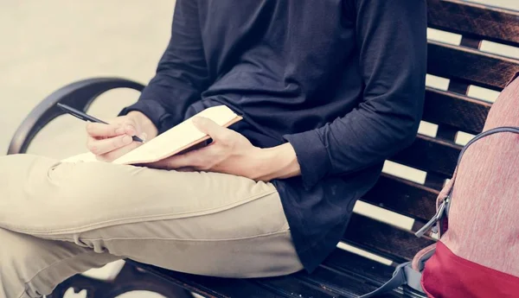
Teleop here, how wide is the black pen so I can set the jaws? The black pen measures 0.01m across.
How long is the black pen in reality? From one end to the other, the black pen is roughly 0.14m.
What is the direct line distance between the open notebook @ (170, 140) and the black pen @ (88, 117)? The 3D distance between the open notebook @ (170, 140) and the black pen @ (88, 117) comes to 0.17m.
